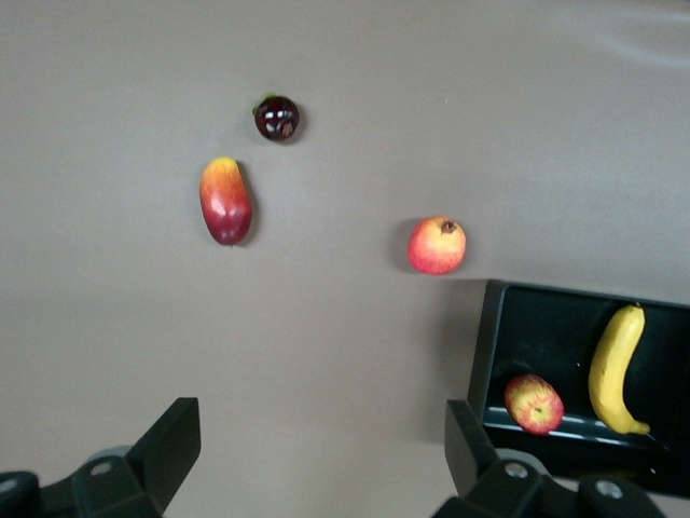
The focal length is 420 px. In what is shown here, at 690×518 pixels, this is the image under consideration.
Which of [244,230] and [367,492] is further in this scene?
[367,492]

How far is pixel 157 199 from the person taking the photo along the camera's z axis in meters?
0.623

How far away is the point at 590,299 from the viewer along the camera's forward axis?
1.960 ft

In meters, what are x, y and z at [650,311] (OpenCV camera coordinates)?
(0.433, 0.068, 0.594)

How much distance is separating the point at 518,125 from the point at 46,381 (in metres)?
0.821

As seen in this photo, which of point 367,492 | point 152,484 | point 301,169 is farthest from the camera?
point 367,492

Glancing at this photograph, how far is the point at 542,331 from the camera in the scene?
0.607 metres

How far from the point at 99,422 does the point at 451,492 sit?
0.572 m

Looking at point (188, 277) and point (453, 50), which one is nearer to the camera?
point (453, 50)

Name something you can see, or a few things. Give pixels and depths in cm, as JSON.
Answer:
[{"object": "banana", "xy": [616, 368], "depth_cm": 56.3}, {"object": "box", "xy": [490, 345], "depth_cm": 54.0}, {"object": "apple", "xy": [534, 404], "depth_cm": 55.0}]

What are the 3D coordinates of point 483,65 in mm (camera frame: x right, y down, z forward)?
(187, -274, 574)

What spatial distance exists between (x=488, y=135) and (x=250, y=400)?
53.0cm

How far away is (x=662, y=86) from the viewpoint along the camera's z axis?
0.563 metres

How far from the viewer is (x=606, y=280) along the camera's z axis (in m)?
0.596

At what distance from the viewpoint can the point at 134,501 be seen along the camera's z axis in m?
0.085

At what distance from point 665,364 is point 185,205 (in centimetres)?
74.1

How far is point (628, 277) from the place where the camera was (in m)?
0.594

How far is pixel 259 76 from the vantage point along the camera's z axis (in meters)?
0.595
